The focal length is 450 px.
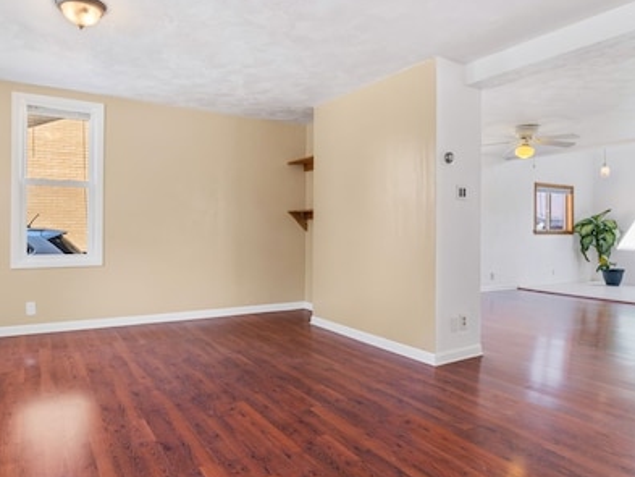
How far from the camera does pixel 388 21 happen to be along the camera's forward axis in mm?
3163

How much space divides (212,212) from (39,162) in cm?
197

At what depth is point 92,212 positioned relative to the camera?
4821mm

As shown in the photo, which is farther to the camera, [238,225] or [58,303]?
[238,225]

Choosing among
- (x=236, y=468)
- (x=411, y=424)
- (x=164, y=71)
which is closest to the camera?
(x=236, y=468)

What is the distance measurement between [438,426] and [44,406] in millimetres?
2423

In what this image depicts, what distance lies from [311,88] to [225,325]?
9.11ft

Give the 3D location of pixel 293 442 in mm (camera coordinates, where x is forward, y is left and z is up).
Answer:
(2441, 138, -1085)

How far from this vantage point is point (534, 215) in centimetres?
952

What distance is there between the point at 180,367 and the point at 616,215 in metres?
9.98

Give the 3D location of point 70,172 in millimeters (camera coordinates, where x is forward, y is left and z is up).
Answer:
(4726, 2694, 721)

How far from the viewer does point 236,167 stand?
575cm

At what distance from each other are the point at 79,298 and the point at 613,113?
6.47 m

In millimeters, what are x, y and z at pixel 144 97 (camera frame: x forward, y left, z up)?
(4895, 1935, 1566)

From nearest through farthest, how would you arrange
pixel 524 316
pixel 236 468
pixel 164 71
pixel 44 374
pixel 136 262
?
pixel 236 468 → pixel 44 374 → pixel 164 71 → pixel 136 262 → pixel 524 316

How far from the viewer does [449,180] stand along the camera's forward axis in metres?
4.01

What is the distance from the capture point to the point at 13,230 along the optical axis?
438 centimetres

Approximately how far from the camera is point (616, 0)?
2942 millimetres

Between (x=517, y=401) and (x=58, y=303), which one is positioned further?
(x=58, y=303)

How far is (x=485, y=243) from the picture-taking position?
8770 millimetres

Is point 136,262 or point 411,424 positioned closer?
point 411,424

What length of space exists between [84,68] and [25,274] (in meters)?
2.17

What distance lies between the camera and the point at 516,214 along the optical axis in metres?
9.21
